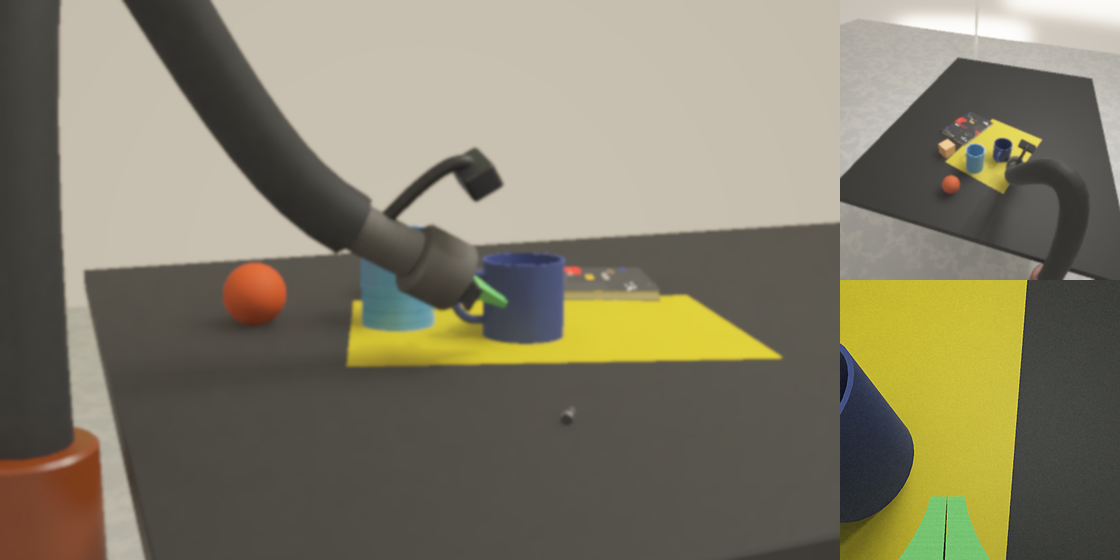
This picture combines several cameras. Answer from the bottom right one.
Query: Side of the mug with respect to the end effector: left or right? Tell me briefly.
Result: left
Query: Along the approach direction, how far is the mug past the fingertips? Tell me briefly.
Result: The mug is 17 millimeters ahead.
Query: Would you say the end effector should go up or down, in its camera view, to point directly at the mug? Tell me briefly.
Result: Head up to aim at the mug.
